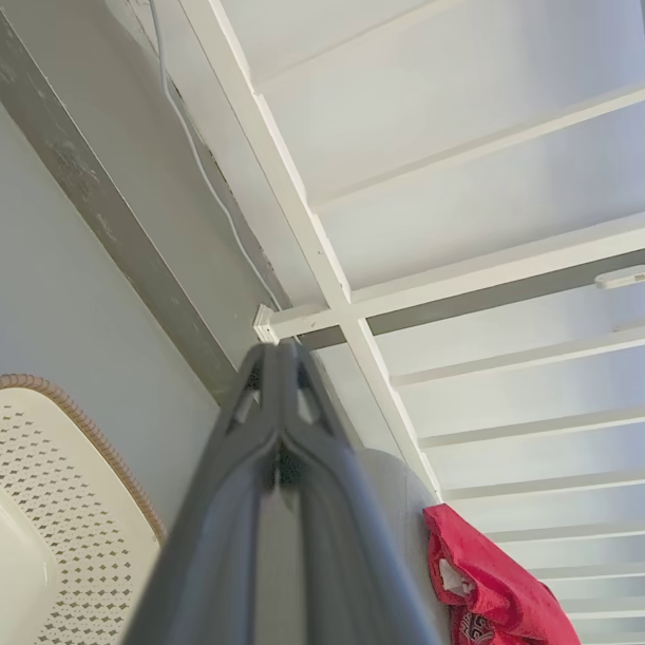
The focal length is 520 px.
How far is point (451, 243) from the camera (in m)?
1.057
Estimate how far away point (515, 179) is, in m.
0.948
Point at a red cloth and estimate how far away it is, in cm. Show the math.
Pixel: (514, 639)
Edge pixels: (452, 627), (547, 587)
Span in pixels = sqrt((547 - 452)**2 + (627 - 587)**2) = 103 px
Physical span ~ 12.1 cm
Depth = focal length * physical span / span in pixels = 520 * 12.1 / 103 = 61.1 cm
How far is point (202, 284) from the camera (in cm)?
82.5
